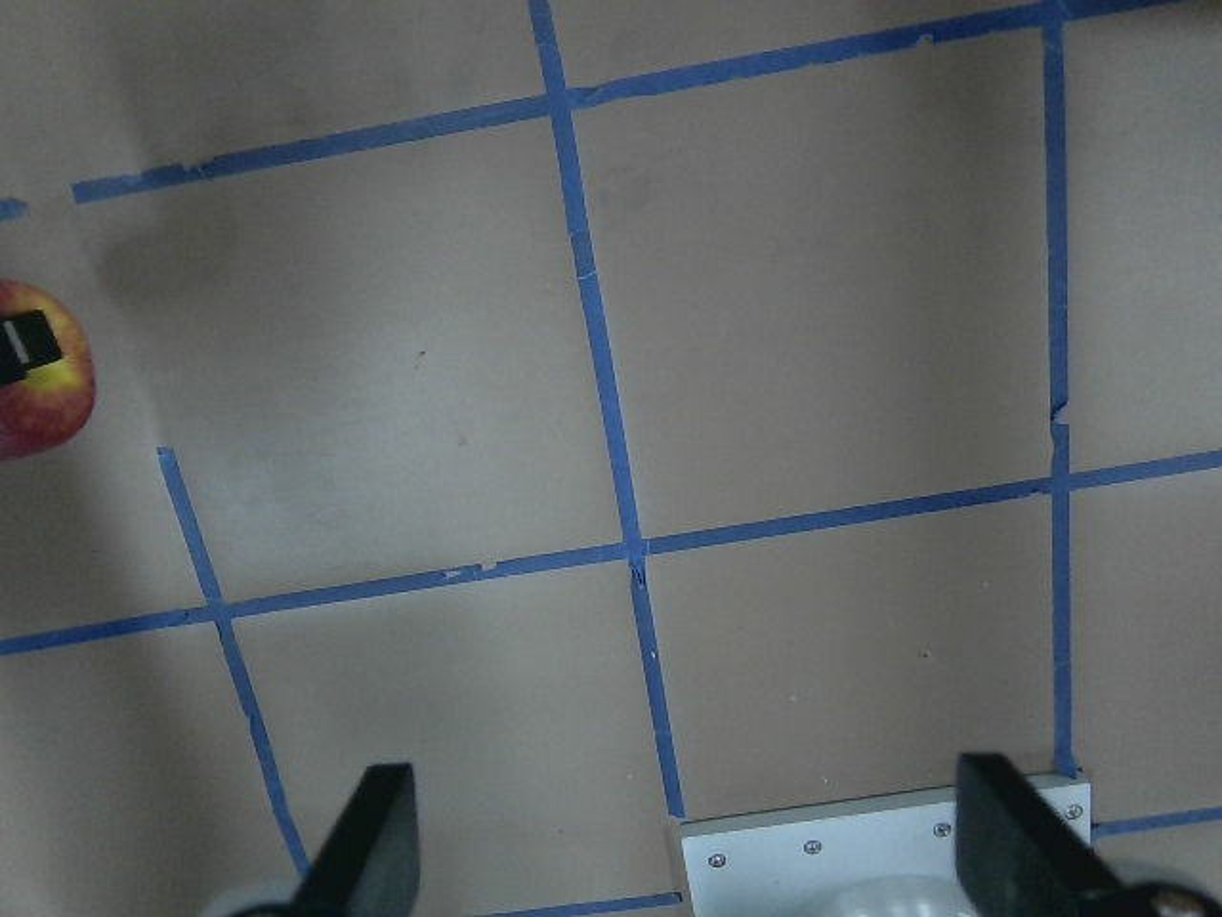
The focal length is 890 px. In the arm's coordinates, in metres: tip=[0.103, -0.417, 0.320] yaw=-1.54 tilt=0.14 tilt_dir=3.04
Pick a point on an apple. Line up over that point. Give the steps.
Apple: pixel (44, 405)
Where the gripper would land: (648, 418)
Gap right in the image ≈ -0.257 m
Gap up in the image ≈ 0.030 m
Image right, in the arm's axes = (cos(yaw), sin(yaw)) = (cos(-1.54), sin(-1.54)) = (0.031, -1.000)
Image up, in the arm's axes = (-sin(yaw), cos(yaw)) = (1.000, 0.031)
Move = gap right × image right + gap up × image up = -0.257 × (0.031, -1.000) + 0.030 × (1.000, 0.031) = (0.022, 0.258) m
New position = tip + move = (0.103, -0.417) + (0.022, 0.258) = (0.125, -0.159) m
Length of the move = √(0.022² + 0.258²) = 0.259 m
Lined up already (within 0.02 m)? 0.259 ≥ 0.02, so no
